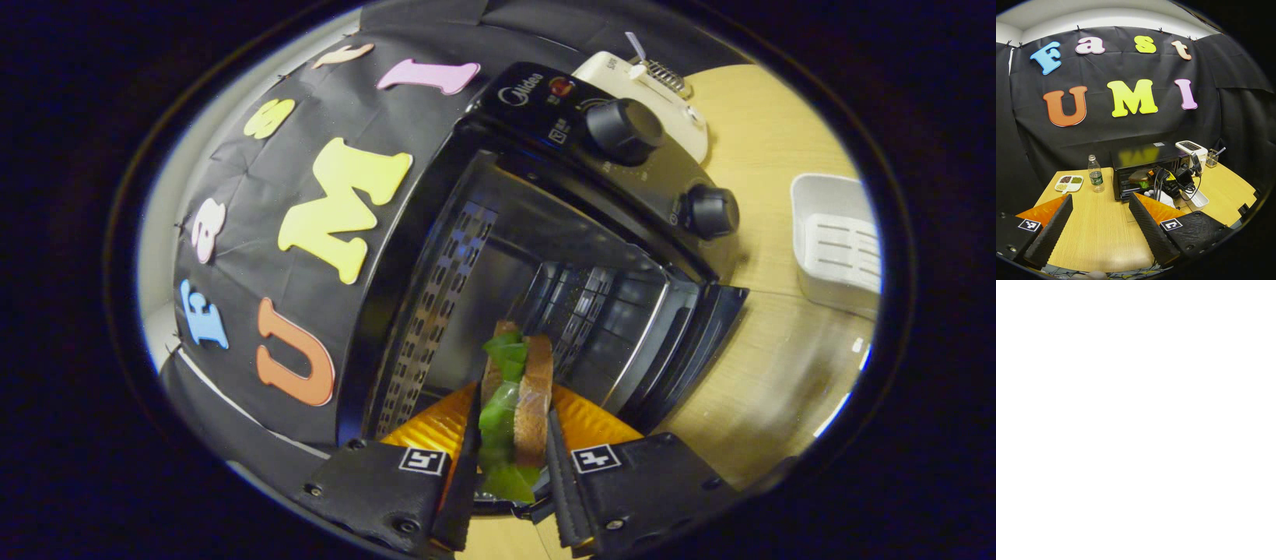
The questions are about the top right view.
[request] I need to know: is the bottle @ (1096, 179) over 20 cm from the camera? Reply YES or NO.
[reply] YES
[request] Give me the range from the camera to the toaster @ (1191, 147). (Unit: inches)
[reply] It's about 25.7 in away.
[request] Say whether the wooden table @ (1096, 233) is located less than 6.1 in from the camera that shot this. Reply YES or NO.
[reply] NO
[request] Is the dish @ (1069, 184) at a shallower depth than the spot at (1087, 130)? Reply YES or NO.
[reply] YES
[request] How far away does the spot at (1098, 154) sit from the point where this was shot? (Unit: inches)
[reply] It's 31.3 in away.
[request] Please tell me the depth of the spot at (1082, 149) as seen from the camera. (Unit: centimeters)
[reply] Estimated at 75.6 cm.
